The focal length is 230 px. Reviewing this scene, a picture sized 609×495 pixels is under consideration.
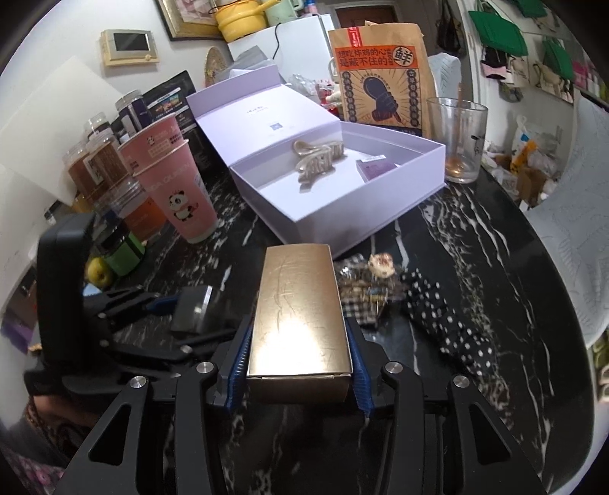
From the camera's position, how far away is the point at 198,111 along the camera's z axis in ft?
1.330

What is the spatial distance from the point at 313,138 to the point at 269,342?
1.232 ft

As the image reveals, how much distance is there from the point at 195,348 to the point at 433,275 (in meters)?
0.198

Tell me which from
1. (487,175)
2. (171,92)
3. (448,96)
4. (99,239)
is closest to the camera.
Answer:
(487,175)

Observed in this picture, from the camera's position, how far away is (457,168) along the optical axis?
242mm

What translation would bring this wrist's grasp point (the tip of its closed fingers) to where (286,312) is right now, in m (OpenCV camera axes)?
(-0.007, -0.013, -0.024)

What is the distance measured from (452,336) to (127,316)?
24.7 centimetres

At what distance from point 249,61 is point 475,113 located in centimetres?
66.5

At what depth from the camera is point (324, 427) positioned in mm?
124

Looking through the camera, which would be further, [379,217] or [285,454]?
[379,217]

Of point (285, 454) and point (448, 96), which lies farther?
point (448, 96)

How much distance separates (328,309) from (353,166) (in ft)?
0.987

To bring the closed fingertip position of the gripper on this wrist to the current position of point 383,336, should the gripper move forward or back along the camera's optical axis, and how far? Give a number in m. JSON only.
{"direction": "forward", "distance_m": 0.030}

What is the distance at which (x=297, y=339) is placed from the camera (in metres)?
0.095

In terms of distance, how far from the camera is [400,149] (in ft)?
0.971

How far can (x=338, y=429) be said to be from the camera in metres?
0.121

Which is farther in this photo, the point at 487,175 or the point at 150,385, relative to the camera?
the point at 487,175

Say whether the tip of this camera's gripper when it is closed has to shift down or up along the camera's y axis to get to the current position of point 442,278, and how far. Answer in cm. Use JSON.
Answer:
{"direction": "up", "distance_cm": 2.0}

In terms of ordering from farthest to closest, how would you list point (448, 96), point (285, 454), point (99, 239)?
point (448, 96), point (99, 239), point (285, 454)

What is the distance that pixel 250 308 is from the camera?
21.1 centimetres

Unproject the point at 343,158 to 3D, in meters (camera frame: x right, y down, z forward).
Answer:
(0.076, -0.176, 0.375)

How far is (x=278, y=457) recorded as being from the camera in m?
0.115

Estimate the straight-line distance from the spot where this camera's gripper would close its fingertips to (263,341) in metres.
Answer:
0.038

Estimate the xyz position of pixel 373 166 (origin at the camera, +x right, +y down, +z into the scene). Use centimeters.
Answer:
(10.2, -13.0, 29.6)

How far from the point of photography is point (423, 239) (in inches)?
8.29

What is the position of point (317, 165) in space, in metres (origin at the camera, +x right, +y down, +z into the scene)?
(0.026, -0.145, 0.336)

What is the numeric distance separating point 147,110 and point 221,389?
0.482 metres
